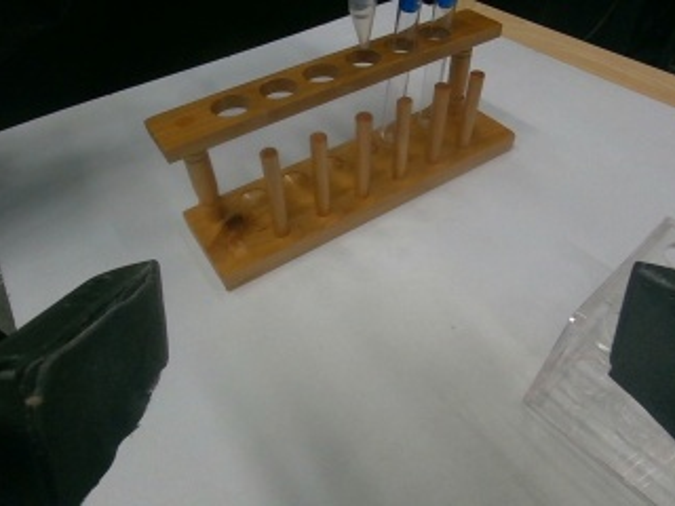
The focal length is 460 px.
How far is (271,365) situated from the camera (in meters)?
0.239

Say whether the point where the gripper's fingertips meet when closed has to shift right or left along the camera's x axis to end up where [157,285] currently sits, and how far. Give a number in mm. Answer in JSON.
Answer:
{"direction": "left", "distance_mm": 42}

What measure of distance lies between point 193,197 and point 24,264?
0.377 ft

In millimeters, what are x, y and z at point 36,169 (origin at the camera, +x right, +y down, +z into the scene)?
(-238, -66, 363)

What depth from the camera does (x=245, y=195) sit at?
0.310 meters

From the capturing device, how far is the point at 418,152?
1.085 ft

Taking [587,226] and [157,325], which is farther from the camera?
[587,226]

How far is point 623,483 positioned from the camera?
0.634 feet

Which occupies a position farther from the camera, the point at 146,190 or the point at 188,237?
the point at 146,190

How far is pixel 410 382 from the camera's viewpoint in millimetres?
229

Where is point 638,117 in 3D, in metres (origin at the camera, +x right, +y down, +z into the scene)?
(0.250, -0.113, 0.376)

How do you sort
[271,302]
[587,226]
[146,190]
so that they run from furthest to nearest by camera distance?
[146,190]
[587,226]
[271,302]

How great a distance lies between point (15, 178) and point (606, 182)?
1.455 feet

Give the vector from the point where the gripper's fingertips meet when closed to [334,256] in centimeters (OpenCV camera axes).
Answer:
(-1.2, -0.4, 17.6)

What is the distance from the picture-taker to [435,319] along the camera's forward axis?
9.99 inches

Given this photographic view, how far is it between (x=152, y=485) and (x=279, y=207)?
0.151 meters

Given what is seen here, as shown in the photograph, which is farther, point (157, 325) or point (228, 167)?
point (228, 167)

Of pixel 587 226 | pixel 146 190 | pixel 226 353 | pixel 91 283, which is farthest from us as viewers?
pixel 146 190

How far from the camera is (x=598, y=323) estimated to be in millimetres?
167

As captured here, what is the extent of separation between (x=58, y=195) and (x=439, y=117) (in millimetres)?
282

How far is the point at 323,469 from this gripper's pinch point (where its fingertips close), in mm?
129

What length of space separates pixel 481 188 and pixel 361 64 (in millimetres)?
119

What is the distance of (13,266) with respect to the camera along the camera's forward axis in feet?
0.968

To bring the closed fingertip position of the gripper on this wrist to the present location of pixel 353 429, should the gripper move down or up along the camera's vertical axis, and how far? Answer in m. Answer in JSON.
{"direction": "down", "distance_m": 0.076}

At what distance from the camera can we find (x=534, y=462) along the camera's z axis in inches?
7.91

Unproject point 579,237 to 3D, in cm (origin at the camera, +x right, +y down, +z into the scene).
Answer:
(15.4, -1.0, 29.0)
